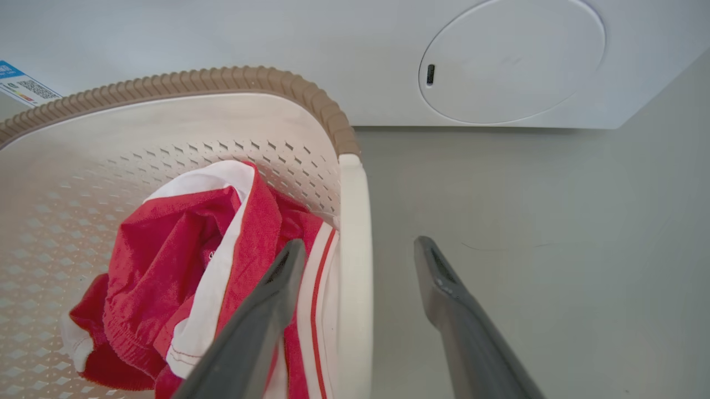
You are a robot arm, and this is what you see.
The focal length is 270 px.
- I need to know which is nearer the camera, the spot at [155, 103] or the spot at [544, 358].
- The spot at [155, 103].
- The spot at [512, 78] is how far from the camera?
- About 15.1 centimeters.
- Depth check: is the spot at [136, 348] in front of the spot at [620, 182] from the camera's point of view? Reply YES or NO.
- YES.
- Distance of the spot at [125, 322] from the lens?
- About 16.2 centimeters.
- please estimate depth for the spot at [140, 277]
- About 16.4 centimeters.
- In the actual world, the spot at [620, 182] is how far from the spot at [125, 322]?
- About 37.3 centimeters.
